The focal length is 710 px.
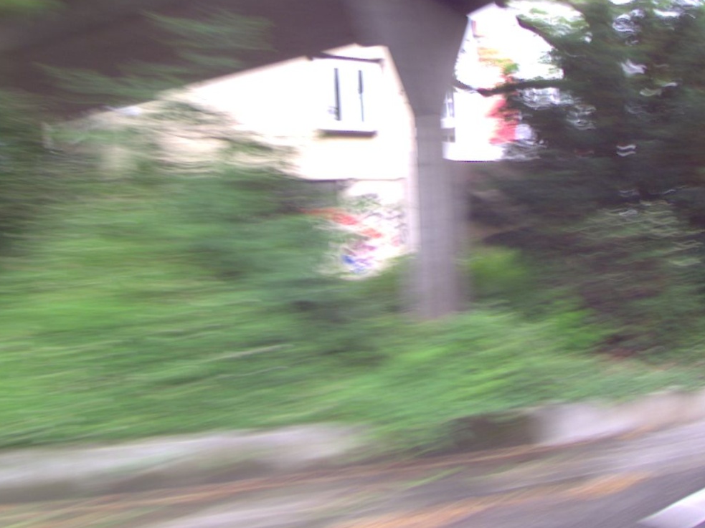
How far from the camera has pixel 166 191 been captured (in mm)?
6057

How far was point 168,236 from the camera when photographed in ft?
16.8

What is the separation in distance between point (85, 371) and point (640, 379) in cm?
458

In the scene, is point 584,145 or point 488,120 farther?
point 488,120

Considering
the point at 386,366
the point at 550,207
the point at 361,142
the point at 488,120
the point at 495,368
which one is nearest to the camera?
the point at 495,368

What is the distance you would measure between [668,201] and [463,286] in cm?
286

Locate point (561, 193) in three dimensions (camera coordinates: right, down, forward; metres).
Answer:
(2.38, -0.78, 8.09)

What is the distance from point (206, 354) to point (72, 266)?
50.3 inches

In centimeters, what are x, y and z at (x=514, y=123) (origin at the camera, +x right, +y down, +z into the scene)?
(217, -182, 953)

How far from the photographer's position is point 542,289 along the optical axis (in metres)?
9.34

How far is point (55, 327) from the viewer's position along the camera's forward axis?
424 centimetres

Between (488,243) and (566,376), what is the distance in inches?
172

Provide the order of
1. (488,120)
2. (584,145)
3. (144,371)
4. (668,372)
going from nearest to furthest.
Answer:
(144,371) → (668,372) → (584,145) → (488,120)

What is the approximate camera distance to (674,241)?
8029 millimetres

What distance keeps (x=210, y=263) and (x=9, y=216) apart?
2.78 meters

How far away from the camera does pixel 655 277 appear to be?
8.07 m

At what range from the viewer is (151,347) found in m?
4.54

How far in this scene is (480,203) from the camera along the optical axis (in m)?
9.63

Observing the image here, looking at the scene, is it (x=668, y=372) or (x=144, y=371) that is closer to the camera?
(x=144, y=371)

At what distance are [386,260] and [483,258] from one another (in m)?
1.80

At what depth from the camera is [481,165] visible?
1073 cm

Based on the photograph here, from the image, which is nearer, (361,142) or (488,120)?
(488,120)

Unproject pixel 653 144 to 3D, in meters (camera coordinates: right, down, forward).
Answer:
(3.61, -1.38, 8.49)
